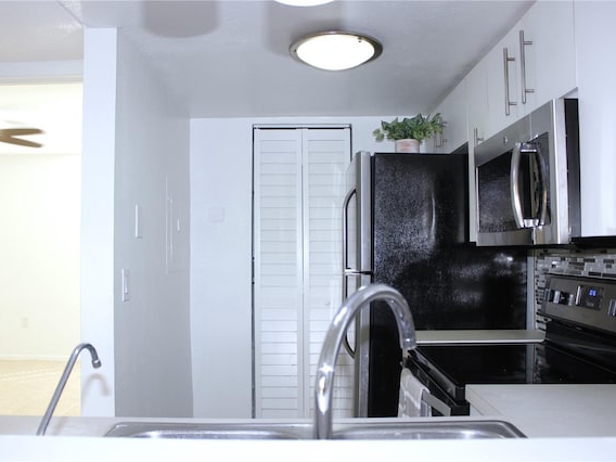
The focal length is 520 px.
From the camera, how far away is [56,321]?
5.63 m

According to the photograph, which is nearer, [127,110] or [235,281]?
[127,110]

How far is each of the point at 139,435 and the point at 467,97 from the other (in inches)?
80.8

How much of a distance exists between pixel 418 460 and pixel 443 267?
1758mm

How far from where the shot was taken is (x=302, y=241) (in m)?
3.36

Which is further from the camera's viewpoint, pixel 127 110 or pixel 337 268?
pixel 337 268

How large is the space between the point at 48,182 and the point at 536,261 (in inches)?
200

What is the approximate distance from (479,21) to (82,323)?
5.88 feet

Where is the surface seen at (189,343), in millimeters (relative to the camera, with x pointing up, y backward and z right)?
(-703, -3268, -744)

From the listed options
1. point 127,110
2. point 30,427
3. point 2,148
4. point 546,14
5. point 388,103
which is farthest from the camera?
point 2,148

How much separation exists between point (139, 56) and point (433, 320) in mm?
1728

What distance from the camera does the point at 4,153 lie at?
18.3 ft

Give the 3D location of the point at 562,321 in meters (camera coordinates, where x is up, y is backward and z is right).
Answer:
(-0.33, -1.94, 0.93)

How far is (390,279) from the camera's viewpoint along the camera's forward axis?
238 cm

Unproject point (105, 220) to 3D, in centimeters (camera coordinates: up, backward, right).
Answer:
(4, -187, -73)

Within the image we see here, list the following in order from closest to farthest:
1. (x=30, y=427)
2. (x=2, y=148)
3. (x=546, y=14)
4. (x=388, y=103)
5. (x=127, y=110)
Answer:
(x=30, y=427)
(x=546, y=14)
(x=127, y=110)
(x=388, y=103)
(x=2, y=148)

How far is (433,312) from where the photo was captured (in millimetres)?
2396

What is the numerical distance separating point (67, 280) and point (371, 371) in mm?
4299

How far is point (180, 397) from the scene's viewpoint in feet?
9.73

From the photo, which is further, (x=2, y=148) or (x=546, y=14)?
(x=2, y=148)

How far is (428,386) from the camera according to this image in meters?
1.71

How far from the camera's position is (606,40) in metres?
1.28

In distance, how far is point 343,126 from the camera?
3397 millimetres
